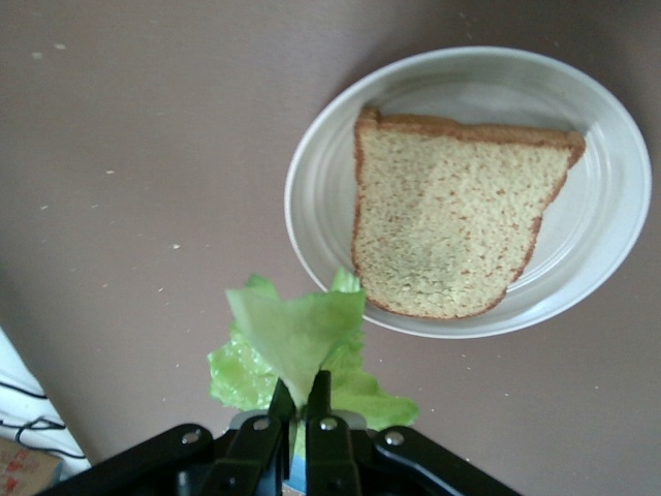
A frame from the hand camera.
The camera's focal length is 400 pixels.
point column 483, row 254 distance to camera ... 24.7 centimeters
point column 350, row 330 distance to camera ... 18.8 centimeters
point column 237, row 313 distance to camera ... 18.7 centimeters
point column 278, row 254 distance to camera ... 30.9 centimeters
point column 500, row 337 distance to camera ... 32.3 centimeters
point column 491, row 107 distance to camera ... 20.4 centimeters
